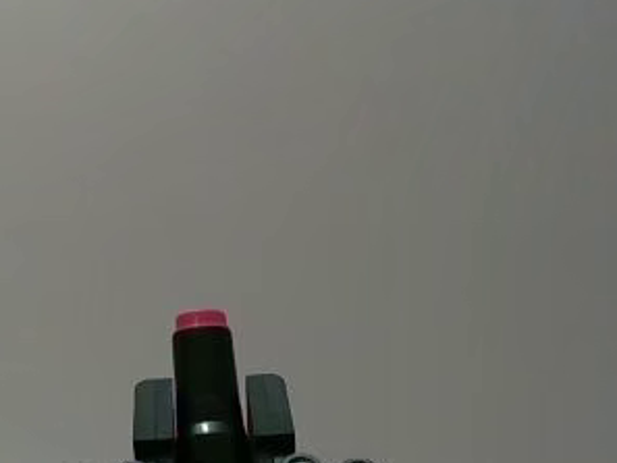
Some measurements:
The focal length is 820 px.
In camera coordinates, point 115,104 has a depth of 48.2 cm.
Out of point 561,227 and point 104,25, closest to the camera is point 561,227.
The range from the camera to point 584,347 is 39.9 cm.
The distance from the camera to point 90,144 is 49.2 cm.
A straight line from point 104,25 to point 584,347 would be 31.4 cm long.
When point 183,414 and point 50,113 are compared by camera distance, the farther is point 50,113.
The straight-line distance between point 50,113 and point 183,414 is 39.0 cm.
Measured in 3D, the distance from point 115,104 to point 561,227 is 25.7 cm.
